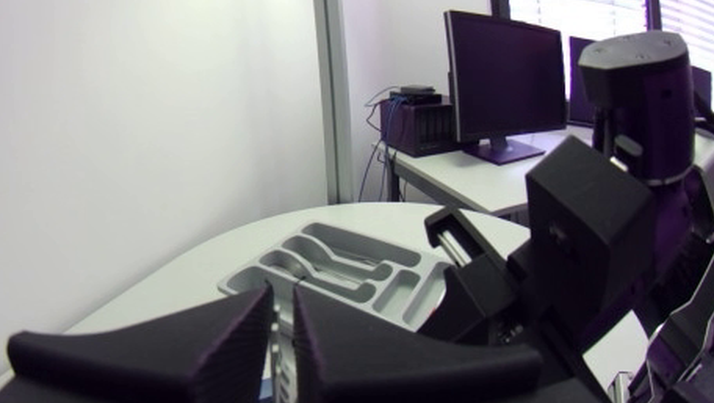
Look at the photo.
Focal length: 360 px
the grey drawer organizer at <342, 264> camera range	674 millimeters
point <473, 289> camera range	138 millimeters
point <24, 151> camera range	384 millimeters
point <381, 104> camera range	1453 millimeters
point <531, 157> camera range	1348 millimeters
